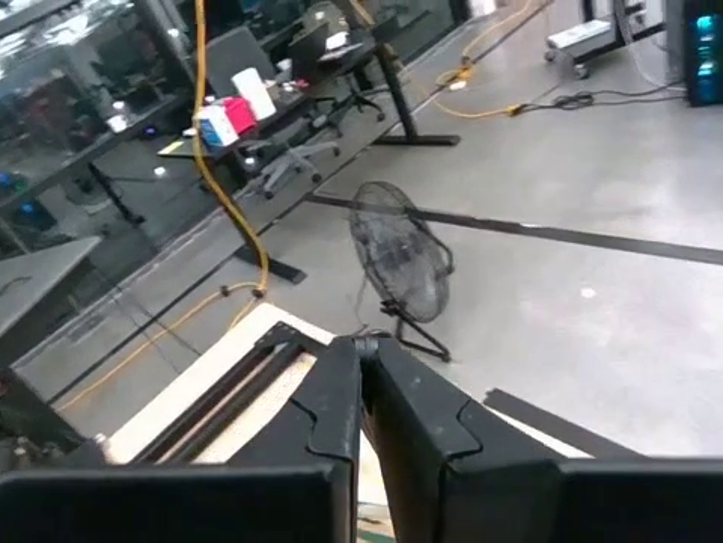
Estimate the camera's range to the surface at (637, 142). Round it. 238 cm.
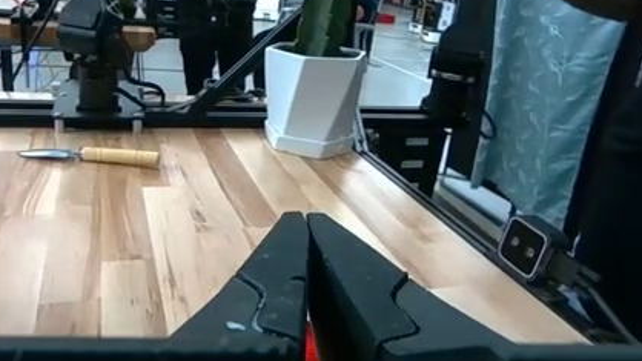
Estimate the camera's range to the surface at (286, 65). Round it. 67 cm.
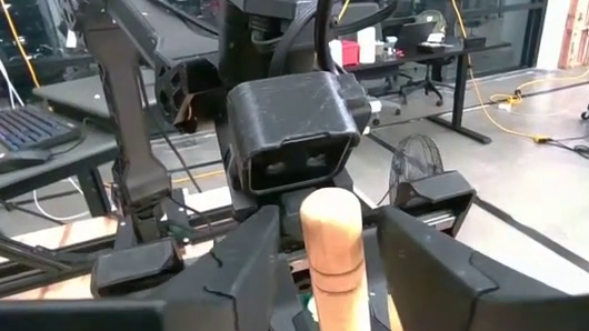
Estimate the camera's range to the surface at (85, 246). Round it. 64 cm.
